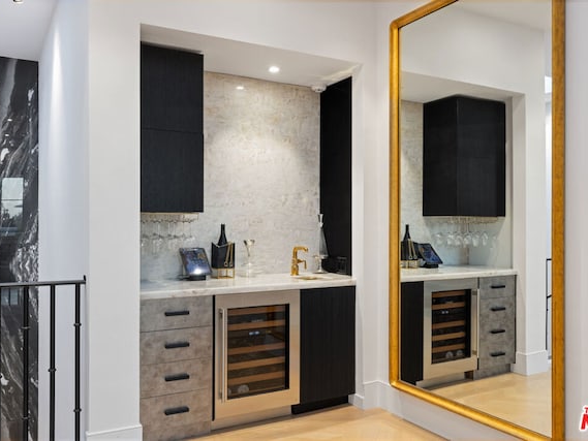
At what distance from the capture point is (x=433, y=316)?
124 inches

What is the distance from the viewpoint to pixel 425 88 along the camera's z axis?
3.16m

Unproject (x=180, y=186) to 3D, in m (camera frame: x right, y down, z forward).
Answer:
(-0.69, -0.21, 3.14)

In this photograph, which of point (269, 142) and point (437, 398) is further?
point (269, 142)

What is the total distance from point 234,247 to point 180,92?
112 centimetres

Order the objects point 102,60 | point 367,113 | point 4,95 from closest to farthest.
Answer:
point 102,60 < point 367,113 < point 4,95

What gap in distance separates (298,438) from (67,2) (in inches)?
120

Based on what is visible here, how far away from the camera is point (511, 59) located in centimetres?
266

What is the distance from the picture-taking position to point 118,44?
2.77m

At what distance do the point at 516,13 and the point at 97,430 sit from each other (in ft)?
9.94

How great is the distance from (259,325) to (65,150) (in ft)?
5.66

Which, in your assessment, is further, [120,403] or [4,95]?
[4,95]

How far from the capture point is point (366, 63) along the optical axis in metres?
3.54

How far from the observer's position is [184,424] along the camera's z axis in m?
2.97

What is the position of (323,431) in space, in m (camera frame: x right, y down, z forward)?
(0.18, 1.28, 3.12)

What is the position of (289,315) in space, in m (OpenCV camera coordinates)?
(-0.03, 0.61, 3.28)

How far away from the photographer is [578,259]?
2301 millimetres

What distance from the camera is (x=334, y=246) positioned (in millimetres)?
3847

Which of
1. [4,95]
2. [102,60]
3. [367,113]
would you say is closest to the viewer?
[102,60]

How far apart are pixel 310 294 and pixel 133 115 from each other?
154 cm

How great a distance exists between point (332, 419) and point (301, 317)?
688 millimetres

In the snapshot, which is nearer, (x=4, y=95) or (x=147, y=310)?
(x=147, y=310)

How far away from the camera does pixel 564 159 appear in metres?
2.36
